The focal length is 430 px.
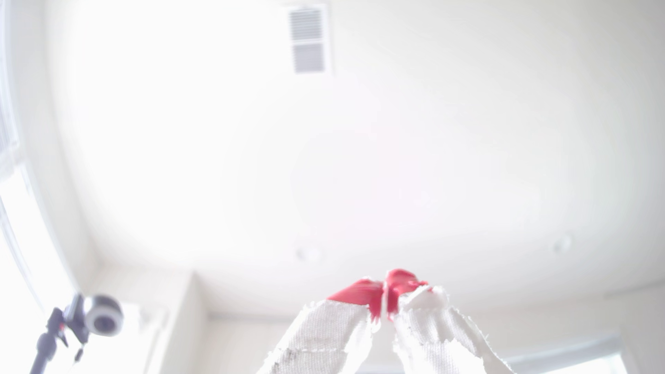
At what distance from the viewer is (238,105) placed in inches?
37.17

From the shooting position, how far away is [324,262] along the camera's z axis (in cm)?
116.8

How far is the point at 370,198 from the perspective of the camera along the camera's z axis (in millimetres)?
1064

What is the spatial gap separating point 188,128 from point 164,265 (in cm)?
47.9

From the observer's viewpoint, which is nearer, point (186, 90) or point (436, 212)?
point (186, 90)

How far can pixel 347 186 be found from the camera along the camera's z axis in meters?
1.05

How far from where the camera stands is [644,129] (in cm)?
92.8

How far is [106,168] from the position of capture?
1031mm

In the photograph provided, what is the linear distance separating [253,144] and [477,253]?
670mm

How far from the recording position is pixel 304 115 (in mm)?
958

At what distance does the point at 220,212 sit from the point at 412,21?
684mm

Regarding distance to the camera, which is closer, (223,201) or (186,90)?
(186,90)

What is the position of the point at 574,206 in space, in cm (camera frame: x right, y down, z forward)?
(63.7, 2.9, 106.2)

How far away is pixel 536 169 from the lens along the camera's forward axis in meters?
1.01

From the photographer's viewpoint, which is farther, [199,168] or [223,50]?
[199,168]

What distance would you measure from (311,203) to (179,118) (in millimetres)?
398

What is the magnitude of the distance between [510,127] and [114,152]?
103.5 centimetres

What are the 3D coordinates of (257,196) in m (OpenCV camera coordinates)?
(-0.233, 0.002, 1.069)

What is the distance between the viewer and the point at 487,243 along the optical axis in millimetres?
1127

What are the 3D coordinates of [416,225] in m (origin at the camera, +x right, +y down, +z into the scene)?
(0.174, 0.076, 1.101)

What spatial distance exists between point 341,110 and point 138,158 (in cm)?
55.7
